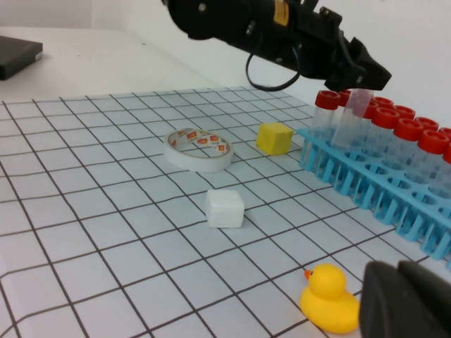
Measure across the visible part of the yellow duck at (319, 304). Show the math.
True span ≈ 3.7 cm
Edge pixels: (304, 313), (346, 291)
Span in the image = sqrt((346 - 304)^2 + (313 - 291)^2) = 47 px
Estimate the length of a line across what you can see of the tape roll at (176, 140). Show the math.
True span ≈ 8.8 cm
Edge pixels: (164, 145), (232, 156)
Span in the image = sqrt((232 - 164)^2 + (156 - 145)^2) = 69 px
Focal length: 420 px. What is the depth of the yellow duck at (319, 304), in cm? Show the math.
Depth = focal length * true span / span in the image = 420 * 3.7 / 47 = 33.1 cm
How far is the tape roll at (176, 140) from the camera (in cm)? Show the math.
Depth = focal length * true span / span in the image = 420 * 8.8 / 69 = 53.6 cm
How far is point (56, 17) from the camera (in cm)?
136.0
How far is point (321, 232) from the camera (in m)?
0.45
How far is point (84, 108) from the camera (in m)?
0.64
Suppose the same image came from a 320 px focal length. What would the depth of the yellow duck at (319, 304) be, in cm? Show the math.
Depth = focal length * true span / span in the image = 320 * 3.7 / 47 = 25.2 cm
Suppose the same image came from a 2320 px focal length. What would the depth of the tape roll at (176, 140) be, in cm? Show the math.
Depth = focal length * true span / span in the image = 2320 * 8.8 / 69 = 295.9 cm
